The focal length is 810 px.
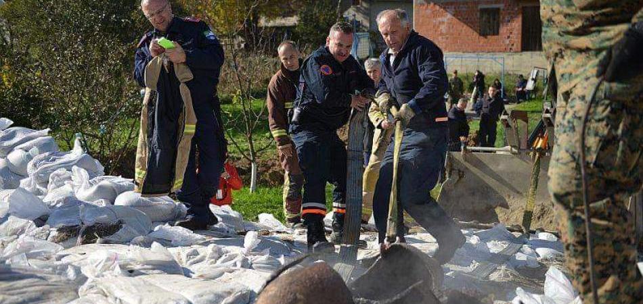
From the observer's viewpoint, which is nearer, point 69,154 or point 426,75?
point 426,75

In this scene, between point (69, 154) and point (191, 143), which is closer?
point (191, 143)

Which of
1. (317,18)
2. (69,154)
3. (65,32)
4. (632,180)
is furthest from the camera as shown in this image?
(317,18)

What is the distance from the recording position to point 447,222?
17.8 feet

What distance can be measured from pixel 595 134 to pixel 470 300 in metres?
1.18

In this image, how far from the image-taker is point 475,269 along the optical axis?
5398 mm

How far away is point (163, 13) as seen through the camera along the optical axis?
6.14 meters

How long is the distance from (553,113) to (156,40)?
2.92 metres

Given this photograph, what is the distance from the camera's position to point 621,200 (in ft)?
10.4

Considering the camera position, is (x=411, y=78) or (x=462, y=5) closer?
(x=411, y=78)

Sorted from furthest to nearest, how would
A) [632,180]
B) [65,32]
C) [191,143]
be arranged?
[65,32] > [191,143] > [632,180]

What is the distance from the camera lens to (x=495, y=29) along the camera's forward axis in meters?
38.5

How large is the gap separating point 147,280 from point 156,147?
1.69m

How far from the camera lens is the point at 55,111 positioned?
10.6 meters

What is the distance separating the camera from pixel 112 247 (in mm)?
5477

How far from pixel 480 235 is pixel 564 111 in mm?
3262

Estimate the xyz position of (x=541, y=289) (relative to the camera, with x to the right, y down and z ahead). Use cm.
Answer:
(135, 85, 499)

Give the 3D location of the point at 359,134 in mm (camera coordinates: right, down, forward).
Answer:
(275, -124, 5832)

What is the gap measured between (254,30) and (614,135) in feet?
47.2

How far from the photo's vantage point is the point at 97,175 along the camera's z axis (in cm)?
734

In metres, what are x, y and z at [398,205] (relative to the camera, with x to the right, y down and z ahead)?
(0.54, 0.38, 5.68)

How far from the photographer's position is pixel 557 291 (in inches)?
180

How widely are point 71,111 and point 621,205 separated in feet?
28.4
